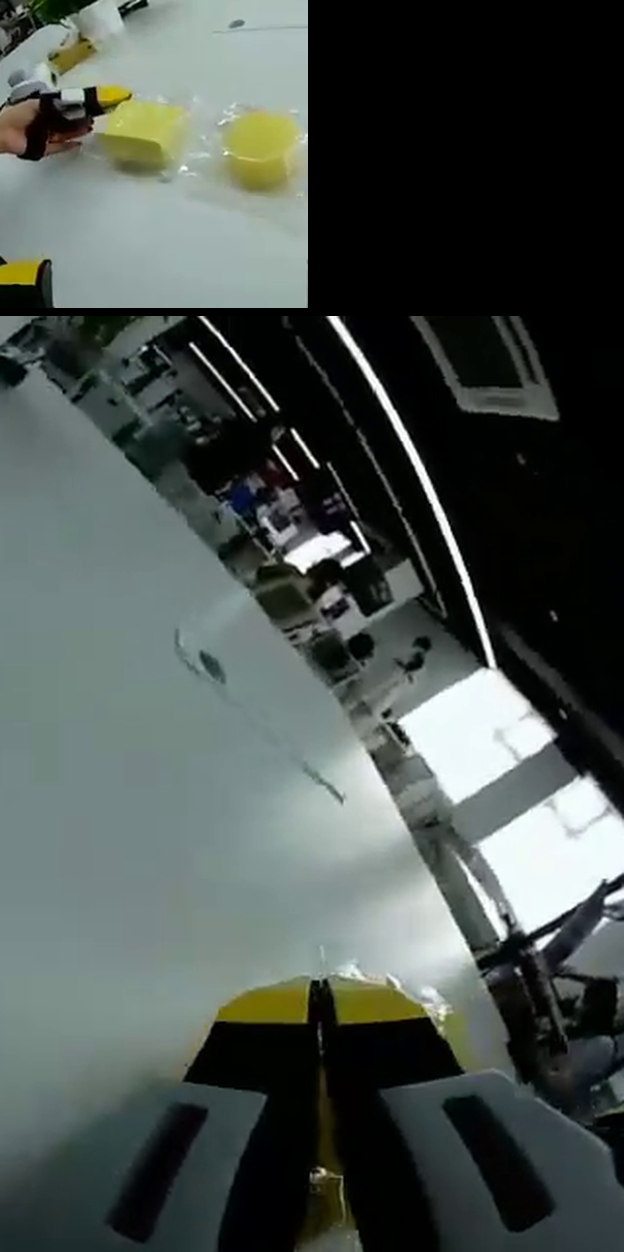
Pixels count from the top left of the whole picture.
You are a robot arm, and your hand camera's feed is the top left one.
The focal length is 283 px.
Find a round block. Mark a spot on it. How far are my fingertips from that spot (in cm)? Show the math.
Where the fingertips would meet: at (202, 253), depth ~ 12.8 cm
Round block: at (261, 145), depth ~ 26.9 cm
Ahead = object depth - fingertip depth = 26.9 - 12.8 = 14.1 cm
Right of the fingertips ~ 7.0 cm
Down from the fingertips ~ -4.9 cm
Distance = sqrt(ahead**2 + right**2 + down**2) = sqrt(14.1**2 + 7.0**2 + (-4.9)**2) = 16.5 cm
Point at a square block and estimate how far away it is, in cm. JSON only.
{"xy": [141, 133], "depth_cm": 34.4}
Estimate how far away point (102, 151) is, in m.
0.424
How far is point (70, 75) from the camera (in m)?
0.731
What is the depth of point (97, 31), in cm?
78.8
